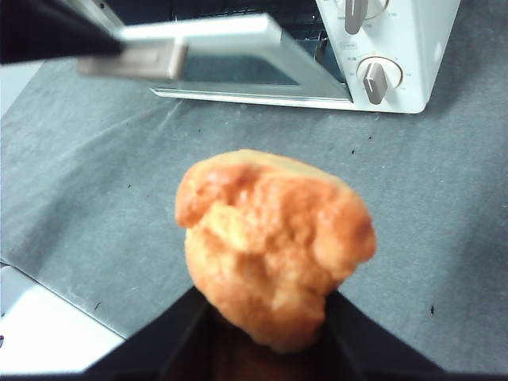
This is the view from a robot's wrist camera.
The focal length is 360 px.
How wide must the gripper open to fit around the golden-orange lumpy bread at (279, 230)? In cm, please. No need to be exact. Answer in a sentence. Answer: For the golden-orange lumpy bread at (279, 230), the width is 5cm.
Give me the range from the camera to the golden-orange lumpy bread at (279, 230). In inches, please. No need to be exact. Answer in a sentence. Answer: Measured from the camera, the golden-orange lumpy bread at (279, 230) is 3in away.
